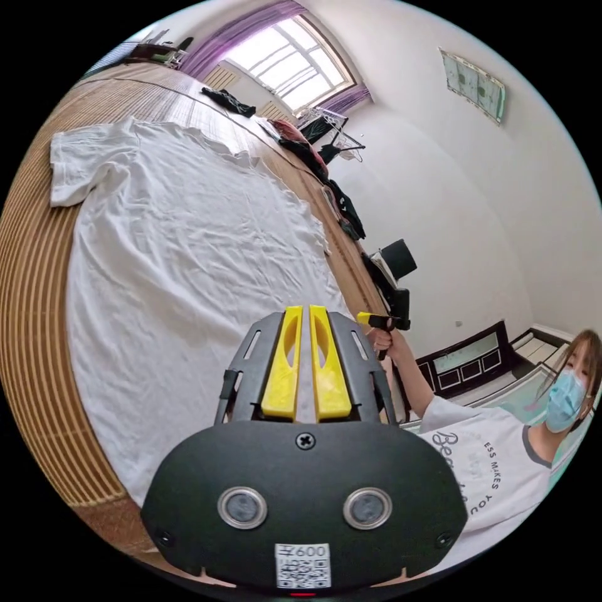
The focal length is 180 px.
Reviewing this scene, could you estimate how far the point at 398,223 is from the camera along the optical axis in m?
2.397

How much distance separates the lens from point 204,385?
152 mm

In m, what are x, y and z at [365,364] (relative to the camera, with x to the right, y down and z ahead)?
(0.028, 0.027, 0.078)

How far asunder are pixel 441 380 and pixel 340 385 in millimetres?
3828

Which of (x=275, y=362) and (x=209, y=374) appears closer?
(x=275, y=362)

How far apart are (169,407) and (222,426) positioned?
127 mm

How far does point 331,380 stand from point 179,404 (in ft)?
0.492

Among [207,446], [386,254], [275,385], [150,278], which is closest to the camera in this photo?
[207,446]

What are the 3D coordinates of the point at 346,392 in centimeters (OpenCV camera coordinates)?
(1.7, 3.6, 6.7)

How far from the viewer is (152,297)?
0.455 feet

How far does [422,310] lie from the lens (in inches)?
96.62

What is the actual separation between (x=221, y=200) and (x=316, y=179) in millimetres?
974

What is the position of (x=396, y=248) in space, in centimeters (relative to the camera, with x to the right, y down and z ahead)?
(119.5, -76.1, 206.2)

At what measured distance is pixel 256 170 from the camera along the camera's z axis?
425 millimetres

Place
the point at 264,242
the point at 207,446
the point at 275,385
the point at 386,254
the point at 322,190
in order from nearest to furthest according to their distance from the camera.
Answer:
the point at 207,446 → the point at 275,385 → the point at 264,242 → the point at 322,190 → the point at 386,254

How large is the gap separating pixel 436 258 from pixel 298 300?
2.854 meters

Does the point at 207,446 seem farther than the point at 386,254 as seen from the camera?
No

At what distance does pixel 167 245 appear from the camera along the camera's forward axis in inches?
6.63

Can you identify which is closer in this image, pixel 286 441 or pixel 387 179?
pixel 286 441

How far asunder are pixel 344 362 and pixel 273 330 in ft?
0.140

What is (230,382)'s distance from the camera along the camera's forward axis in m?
0.069

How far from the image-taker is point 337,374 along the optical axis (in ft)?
0.248

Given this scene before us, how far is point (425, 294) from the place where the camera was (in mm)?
2390
